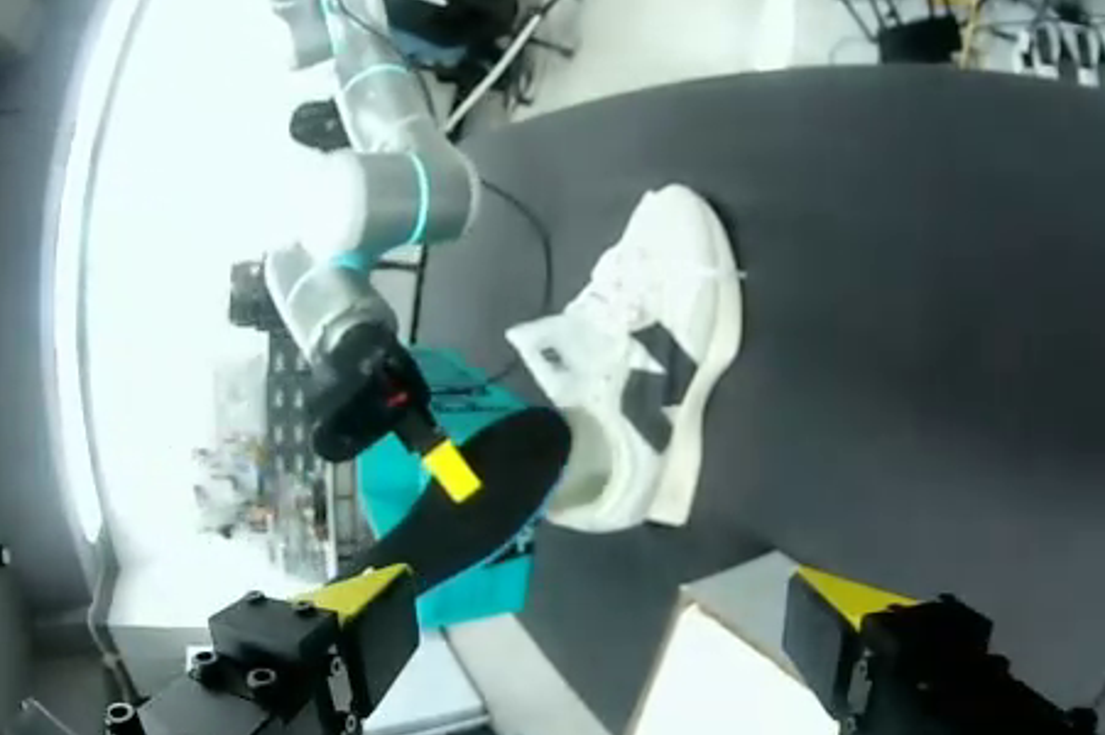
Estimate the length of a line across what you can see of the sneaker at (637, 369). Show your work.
Real span ≈ 23.5 cm
Edges: (611, 249), (671, 525)
Span in the image = √((671 − 611)² + (525 − 249)²) = 282 px
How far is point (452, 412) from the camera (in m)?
0.593
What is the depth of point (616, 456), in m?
0.385
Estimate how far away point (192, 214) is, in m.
2.242
